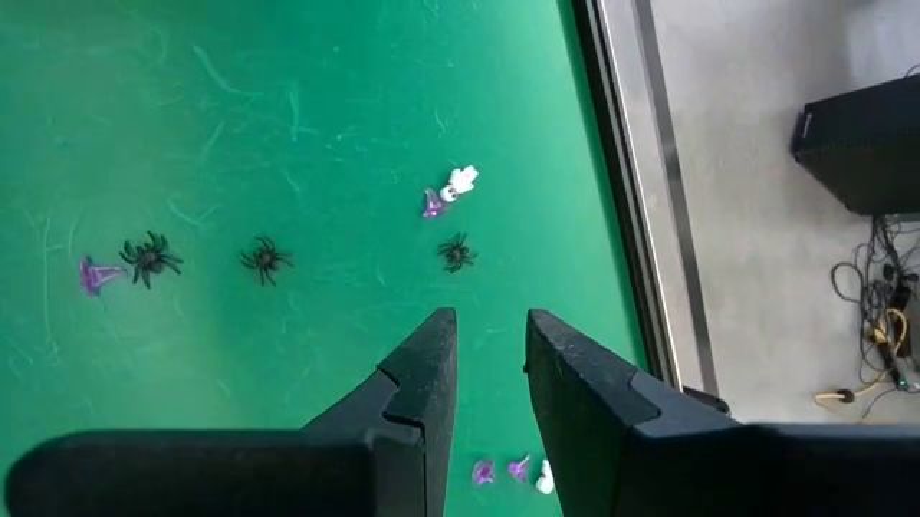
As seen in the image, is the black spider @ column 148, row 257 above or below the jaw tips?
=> The black spider @ column 148, row 257 appears above the jaw tips in the image.
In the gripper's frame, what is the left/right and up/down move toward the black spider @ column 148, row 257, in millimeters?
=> Move 204mm to the left and 48mm down.
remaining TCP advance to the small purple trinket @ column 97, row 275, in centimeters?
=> Around 16.0cm to go.
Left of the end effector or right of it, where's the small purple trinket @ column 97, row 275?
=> Looks like left.
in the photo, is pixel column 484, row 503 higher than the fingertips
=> No.
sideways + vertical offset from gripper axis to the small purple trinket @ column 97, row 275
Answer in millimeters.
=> Go 228mm to the left and 53mm down.
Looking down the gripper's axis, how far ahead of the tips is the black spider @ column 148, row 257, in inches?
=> Looks like 6.9in.
